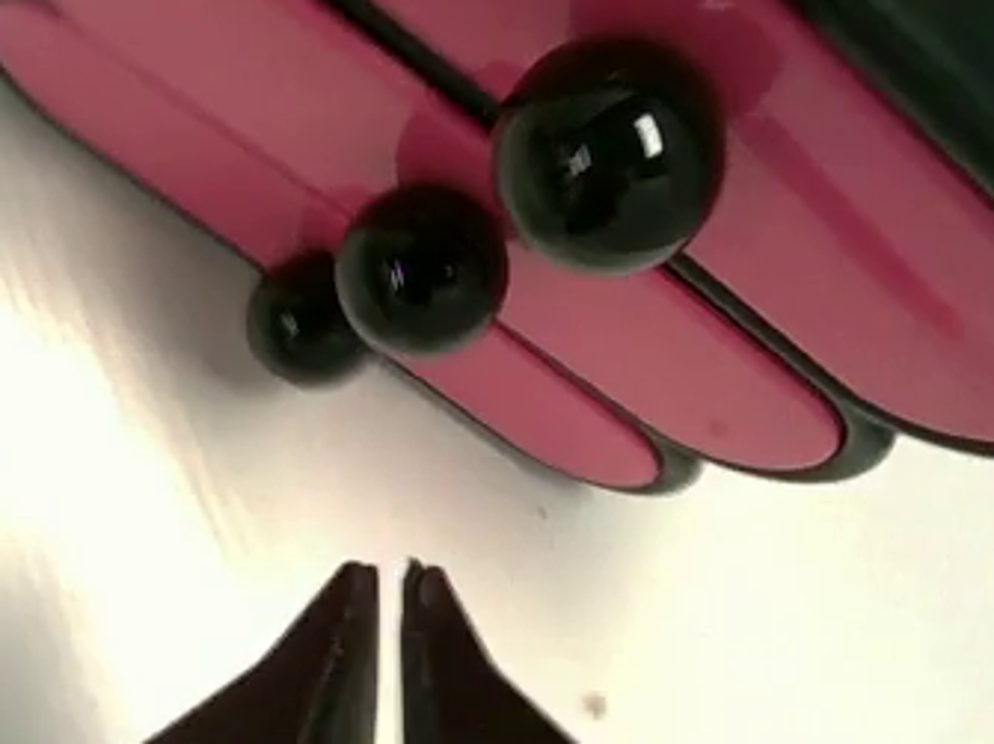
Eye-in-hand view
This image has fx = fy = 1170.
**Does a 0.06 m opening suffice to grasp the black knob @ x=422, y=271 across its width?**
Yes.

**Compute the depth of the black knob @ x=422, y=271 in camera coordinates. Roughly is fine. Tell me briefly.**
The estimated depth of the black knob @ x=422, y=271 from the camera is 19 cm.

